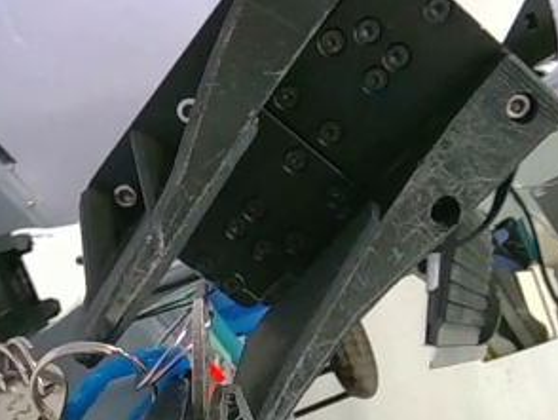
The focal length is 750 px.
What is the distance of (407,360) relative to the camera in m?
2.825

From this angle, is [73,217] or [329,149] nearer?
[329,149]

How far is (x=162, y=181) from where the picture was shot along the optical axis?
18.6cm

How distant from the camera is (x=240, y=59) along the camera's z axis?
0.559 ft

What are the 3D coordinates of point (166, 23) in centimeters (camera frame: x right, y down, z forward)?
(-10.5, -16.9, 70.8)

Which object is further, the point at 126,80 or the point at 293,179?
the point at 126,80

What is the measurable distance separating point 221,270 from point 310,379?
67 mm

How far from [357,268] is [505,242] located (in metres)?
3.021

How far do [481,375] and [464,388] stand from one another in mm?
76

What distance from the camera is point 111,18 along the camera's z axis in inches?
27.62

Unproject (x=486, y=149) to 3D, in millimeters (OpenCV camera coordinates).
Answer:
(50, -14, 188)

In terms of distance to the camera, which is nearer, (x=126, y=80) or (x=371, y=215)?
(x=371, y=215)

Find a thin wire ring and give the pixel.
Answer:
[84,396]

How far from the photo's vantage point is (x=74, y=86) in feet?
2.429

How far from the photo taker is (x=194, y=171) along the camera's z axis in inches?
6.21

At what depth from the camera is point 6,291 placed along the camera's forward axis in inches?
17.87

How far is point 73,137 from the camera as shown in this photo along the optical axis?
775 mm

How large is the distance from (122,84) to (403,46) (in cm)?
58.1
